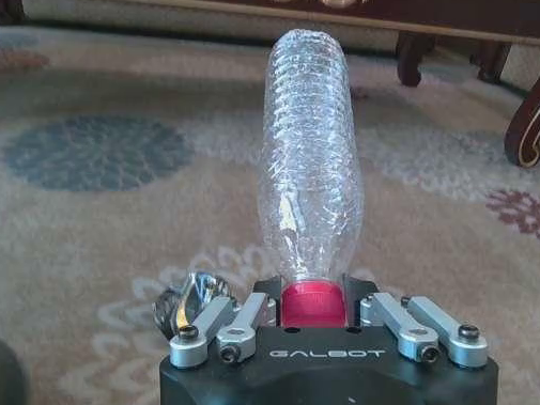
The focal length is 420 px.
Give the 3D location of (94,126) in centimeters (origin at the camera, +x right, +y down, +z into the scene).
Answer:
(-40.6, -17.7, 98.9)

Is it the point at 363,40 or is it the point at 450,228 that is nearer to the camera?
the point at 450,228

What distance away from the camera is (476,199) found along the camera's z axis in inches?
34.36

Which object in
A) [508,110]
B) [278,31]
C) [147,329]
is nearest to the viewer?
[147,329]

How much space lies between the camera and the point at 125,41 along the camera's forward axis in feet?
5.678

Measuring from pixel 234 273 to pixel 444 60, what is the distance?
2.058 metres

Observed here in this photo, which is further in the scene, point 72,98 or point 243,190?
point 72,98

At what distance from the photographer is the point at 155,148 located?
924mm

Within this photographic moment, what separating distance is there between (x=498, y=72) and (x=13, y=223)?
6.227ft

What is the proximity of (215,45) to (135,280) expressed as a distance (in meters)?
1.508

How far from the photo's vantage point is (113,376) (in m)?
0.455

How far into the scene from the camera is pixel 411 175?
0.937 m

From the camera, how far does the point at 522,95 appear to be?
169.6 cm

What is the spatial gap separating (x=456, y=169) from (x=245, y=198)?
543 mm

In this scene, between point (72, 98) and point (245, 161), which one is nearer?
point (245, 161)

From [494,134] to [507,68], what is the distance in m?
0.689

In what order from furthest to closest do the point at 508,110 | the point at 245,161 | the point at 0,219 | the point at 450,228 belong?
1. the point at 508,110
2. the point at 245,161
3. the point at 450,228
4. the point at 0,219

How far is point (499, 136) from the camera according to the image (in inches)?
48.61

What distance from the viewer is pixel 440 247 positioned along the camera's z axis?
28.06 inches

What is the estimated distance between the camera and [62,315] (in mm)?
517

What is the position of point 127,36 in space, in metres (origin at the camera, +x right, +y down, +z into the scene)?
(-0.603, -0.706, 1.792)

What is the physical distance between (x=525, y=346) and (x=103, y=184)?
0.722m

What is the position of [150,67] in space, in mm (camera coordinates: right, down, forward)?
(-408, -461, 1440)
